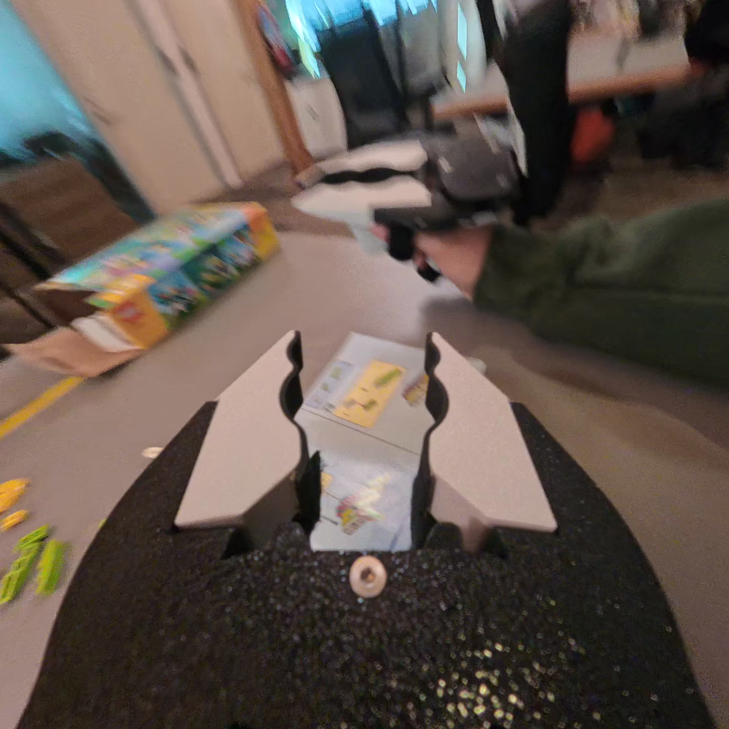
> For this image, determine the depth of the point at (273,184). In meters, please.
~3.526 meters.
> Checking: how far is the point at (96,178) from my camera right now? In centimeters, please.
~295.1 centimeters.
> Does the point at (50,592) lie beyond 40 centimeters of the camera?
Nope.
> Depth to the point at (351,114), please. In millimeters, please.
~1769 millimeters.
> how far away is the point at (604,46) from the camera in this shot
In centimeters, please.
~132.2 centimeters.
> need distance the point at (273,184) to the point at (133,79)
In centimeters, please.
~146.9 centimeters.
